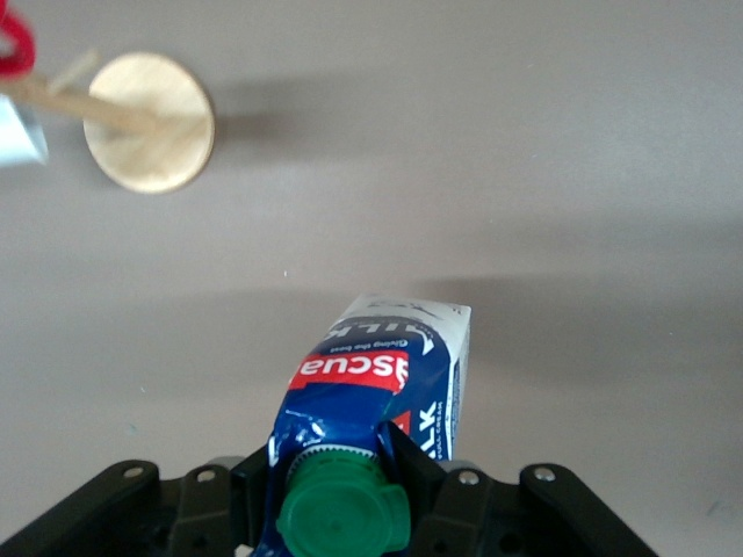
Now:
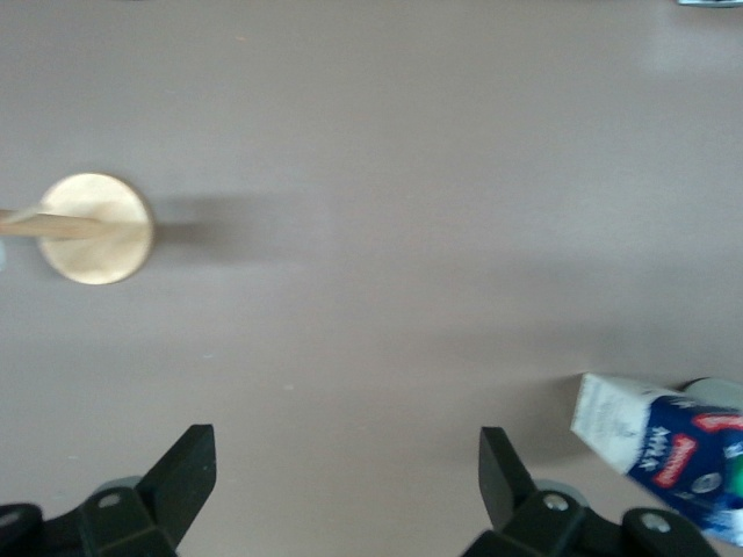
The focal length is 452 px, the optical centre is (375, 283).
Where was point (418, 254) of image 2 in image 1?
[539, 140]
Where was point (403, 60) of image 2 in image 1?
out of view
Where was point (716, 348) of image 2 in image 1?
out of view
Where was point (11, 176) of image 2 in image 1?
[48, 66]
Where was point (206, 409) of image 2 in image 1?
[287, 336]
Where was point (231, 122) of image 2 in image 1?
out of view
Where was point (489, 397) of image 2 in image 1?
[621, 315]
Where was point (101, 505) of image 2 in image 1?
on the gripper
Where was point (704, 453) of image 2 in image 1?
out of view
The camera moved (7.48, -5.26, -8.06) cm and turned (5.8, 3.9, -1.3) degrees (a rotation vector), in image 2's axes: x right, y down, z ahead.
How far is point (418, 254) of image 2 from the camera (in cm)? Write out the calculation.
Same point in image 1: (539, 140)
Lens distortion: small
Corrected for the turn = (539, 140) rotated by (-5.8, -3.9, 1.3) degrees = (504, 195)
Parallax in x = 504 - 418 = 86 px
Pixels from centre = 504 - 375 = 129 px
Depth = (focal length * move right - pixels from centre * move ahead) / parallax = (452 * 7.48 - 129 * (-8.06)) / 86 = (3380.96 - (-1039.74)) / 86 = 4420.7 / 86 = 51.4 cm
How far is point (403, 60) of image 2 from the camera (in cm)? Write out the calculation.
Same point in image 1: out of view, so can't triangulate
Depth ~ 49.4 cm
